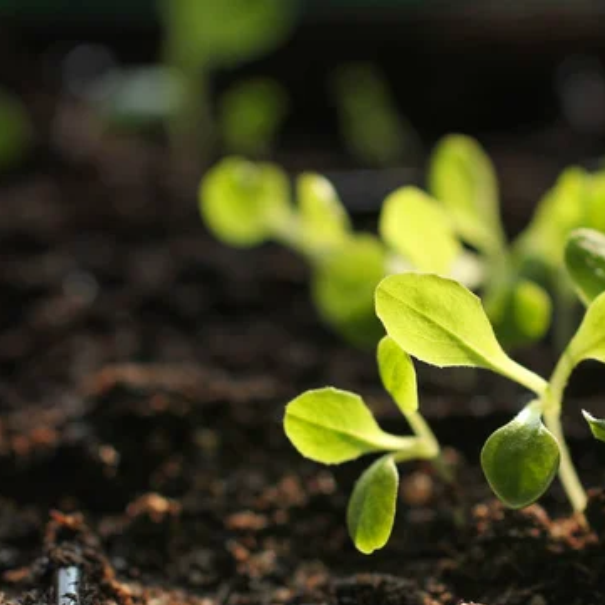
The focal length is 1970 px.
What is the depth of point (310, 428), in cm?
20.8
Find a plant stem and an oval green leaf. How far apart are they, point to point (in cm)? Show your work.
Plant stem: at (558, 434), depth ≈ 21.6 cm
Oval green leaf: at (444, 325), depth ≈ 20.1 cm
Gap in the image plane ≈ 1.7 cm
Depth gap = 21.6 - 20.1 = 1.5 cm
Straight-line distance = √(gap in the image plane² + depth gap²) = √(1.7² + 1.5²) = 2.3 cm
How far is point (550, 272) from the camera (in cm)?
25.0
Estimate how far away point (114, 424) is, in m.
0.249
